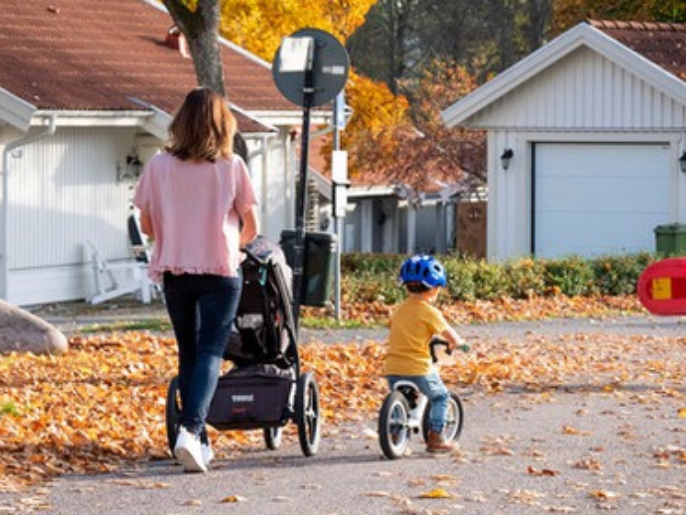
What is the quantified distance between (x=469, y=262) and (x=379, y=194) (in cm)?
3233

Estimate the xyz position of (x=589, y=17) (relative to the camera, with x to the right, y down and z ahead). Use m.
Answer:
(5.00, -4.87, 45.93)

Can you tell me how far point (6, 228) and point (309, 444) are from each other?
17.1 m

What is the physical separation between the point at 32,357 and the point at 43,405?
369 centimetres

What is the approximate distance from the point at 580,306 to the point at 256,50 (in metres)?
17.7

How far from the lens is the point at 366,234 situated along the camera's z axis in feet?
209

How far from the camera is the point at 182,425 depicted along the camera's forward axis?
35.1 feet

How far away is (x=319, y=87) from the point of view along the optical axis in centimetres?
1691

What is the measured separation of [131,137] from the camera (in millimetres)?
31329

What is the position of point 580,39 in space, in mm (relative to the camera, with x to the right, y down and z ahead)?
(3454, -3173, 32977)

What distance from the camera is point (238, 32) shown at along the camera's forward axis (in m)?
43.4

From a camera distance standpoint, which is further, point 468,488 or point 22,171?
point 22,171

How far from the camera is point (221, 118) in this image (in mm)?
10643

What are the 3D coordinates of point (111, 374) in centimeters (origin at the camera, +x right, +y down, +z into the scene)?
(-163, 82, 1587)

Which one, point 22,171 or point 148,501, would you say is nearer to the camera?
point 148,501

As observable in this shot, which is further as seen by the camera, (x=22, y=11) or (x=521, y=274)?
(x=22, y=11)

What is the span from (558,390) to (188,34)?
44.0 feet

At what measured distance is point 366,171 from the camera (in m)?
54.9

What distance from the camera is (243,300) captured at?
1100 cm

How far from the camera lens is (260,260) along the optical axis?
35.7 feet

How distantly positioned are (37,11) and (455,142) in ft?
75.4

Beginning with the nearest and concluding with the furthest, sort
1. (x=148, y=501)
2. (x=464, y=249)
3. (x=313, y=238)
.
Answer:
(x=148, y=501), (x=313, y=238), (x=464, y=249)

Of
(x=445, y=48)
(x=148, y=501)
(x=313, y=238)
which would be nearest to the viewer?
(x=148, y=501)
